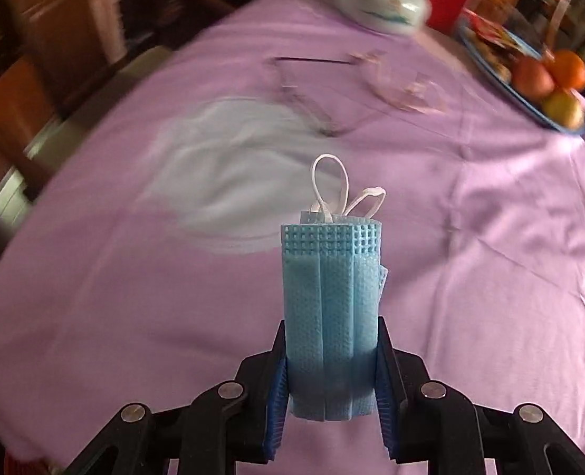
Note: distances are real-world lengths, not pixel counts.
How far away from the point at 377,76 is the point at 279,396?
0.358 meters

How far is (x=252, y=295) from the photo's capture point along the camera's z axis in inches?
8.40

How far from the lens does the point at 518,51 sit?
0.384 meters

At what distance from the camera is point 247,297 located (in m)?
0.212

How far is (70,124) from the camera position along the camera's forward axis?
1.818 ft

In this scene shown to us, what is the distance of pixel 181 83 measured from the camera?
0.925 ft

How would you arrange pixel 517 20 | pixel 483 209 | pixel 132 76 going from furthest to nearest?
pixel 517 20, pixel 132 76, pixel 483 209

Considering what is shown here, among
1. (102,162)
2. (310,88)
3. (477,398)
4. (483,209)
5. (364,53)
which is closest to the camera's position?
(477,398)

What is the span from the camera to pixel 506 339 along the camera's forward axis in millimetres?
225

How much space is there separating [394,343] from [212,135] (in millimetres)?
221

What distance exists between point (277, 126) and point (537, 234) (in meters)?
0.297

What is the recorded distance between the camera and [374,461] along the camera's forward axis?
17.3 centimetres

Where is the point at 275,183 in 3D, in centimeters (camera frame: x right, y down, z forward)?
(-1.4, -4.3, 25.3)

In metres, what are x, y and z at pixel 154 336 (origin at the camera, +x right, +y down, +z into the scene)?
(-0.090, 0.062, 0.190)

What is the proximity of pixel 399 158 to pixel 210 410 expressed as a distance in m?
0.272

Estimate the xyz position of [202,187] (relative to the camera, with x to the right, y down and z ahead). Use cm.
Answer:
(-6.9, -3.8, 24.1)

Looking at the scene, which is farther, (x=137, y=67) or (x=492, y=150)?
(x=137, y=67)

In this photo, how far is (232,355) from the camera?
0.637 feet

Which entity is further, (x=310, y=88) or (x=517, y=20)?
(x=517, y=20)

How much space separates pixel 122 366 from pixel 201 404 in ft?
0.464

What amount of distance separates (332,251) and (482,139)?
339 millimetres

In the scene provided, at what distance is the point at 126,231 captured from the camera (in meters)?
0.215

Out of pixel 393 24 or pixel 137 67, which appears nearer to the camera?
pixel 393 24
